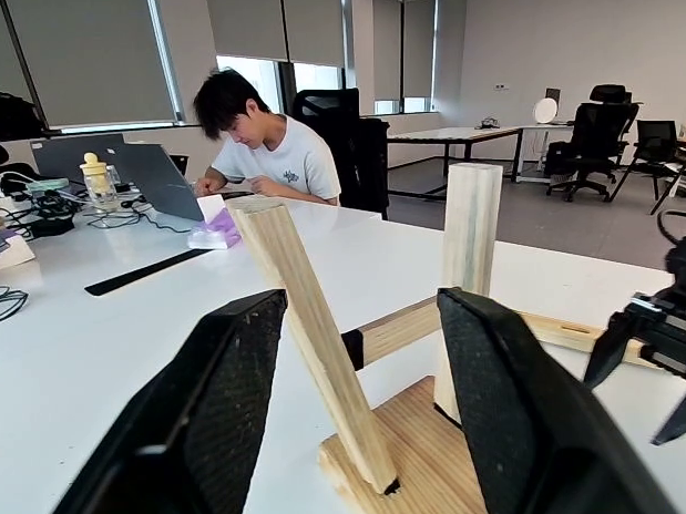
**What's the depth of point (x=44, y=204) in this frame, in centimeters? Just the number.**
105.7

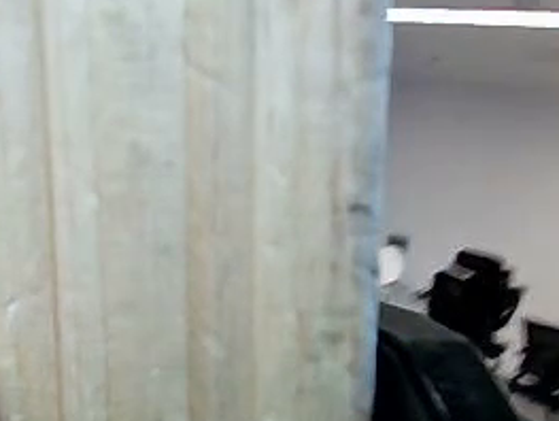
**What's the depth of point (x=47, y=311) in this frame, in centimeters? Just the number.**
6.6

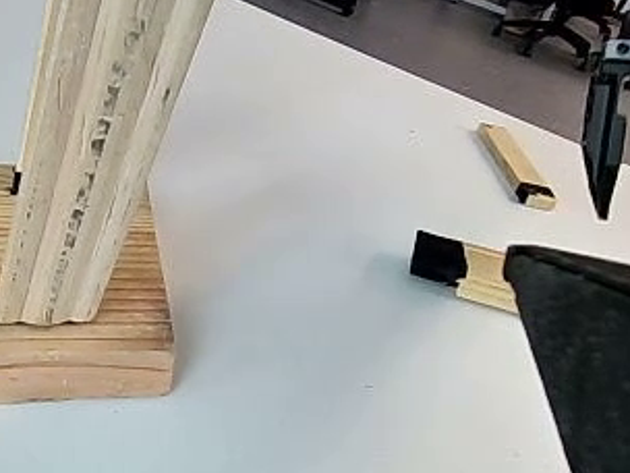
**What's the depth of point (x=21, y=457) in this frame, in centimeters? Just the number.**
20.6

